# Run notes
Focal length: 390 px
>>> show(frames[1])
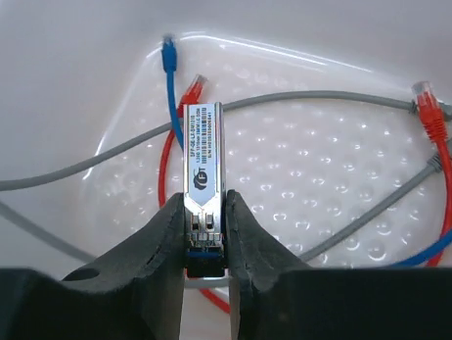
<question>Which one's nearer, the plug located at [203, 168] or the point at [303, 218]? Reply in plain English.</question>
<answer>Weighing the plug located at [203, 168] against the point at [303, 218] for camera distance, the nearer is the plug located at [203, 168].</answer>
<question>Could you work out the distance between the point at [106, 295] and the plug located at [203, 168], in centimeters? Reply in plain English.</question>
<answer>The direct distance between the point at [106, 295] and the plug located at [203, 168] works out to 8.7 cm.</answer>
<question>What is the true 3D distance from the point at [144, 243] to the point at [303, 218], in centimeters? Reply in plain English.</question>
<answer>The straight-line distance between the point at [144, 243] and the point at [303, 218] is 21.5 cm.</answer>
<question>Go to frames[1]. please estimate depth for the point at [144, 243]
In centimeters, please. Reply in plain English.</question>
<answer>Measured from the camera, the point at [144, 243] is 9.5 cm away.</answer>
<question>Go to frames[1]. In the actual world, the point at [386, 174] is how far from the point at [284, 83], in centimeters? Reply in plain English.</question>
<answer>The vector from the point at [386, 174] to the point at [284, 83] has a length of 11.2 cm.</answer>
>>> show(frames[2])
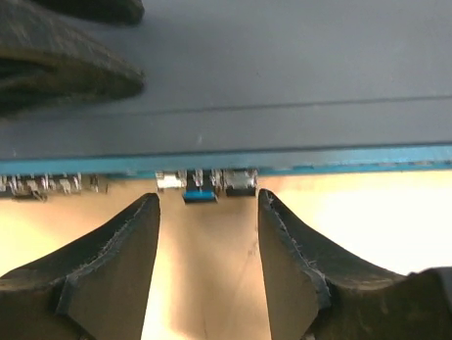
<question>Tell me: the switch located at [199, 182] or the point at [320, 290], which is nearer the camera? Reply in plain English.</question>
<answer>Comparing how far the switch located at [199, 182] and the point at [320, 290] are from the camera, the nearer is the point at [320, 290].</answer>
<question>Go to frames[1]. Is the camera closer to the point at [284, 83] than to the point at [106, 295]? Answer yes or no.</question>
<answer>no</answer>
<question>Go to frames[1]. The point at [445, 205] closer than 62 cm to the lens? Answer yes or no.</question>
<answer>yes</answer>
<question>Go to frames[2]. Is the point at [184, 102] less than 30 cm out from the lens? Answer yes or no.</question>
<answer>yes</answer>
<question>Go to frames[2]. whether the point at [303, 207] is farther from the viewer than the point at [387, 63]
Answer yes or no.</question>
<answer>yes</answer>
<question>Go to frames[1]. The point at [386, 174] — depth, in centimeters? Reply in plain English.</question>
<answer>From the lens, the point at [386, 174] is about 29.5 cm away.</answer>
